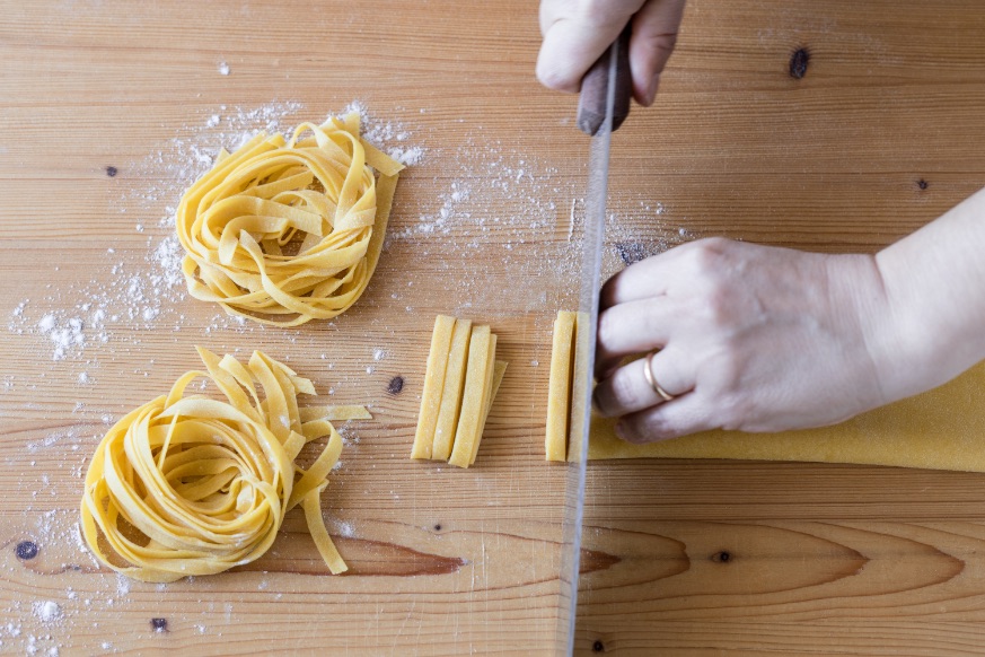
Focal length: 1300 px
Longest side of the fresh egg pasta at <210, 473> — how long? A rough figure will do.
12 cm
